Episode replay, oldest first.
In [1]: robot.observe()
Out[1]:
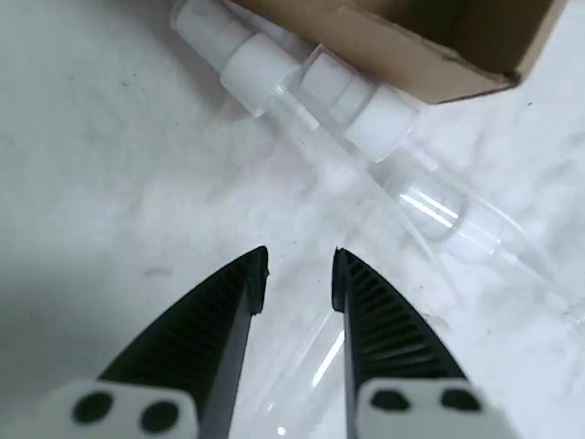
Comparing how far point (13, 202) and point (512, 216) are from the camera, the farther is point (512, 216).
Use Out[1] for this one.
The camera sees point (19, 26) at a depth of 5.8 inches.
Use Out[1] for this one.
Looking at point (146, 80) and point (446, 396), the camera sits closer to point (446, 396).
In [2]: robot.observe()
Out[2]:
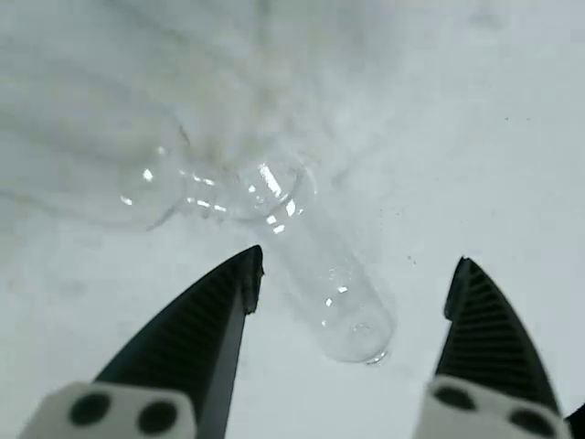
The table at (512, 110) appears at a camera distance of 7.2 inches.
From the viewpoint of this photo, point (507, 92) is 7.0 inches away.
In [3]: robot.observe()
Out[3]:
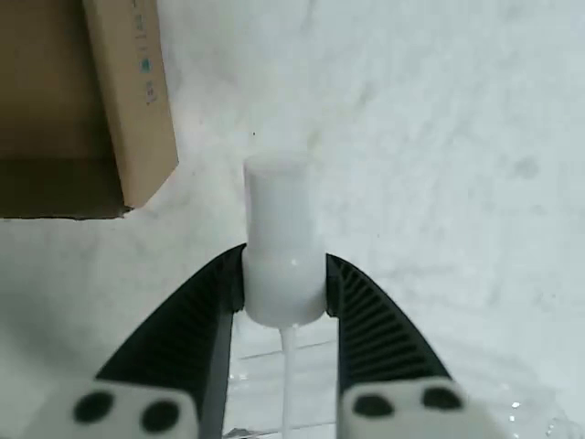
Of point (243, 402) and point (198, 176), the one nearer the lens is point (198, 176).
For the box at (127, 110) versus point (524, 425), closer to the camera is the box at (127, 110).
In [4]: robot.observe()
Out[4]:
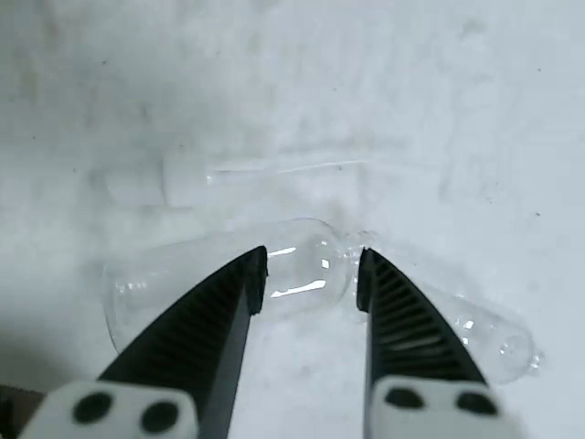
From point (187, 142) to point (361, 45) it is 3.8 inches.
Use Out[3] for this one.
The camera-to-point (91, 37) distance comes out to 4.6 inches.
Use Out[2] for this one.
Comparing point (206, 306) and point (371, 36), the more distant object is point (371, 36).
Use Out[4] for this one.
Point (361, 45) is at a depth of 8.0 inches.
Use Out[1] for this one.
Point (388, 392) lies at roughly 3.0 inches from the camera.
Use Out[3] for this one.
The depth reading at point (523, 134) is 7.3 inches.
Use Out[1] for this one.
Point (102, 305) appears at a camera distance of 6.5 inches.
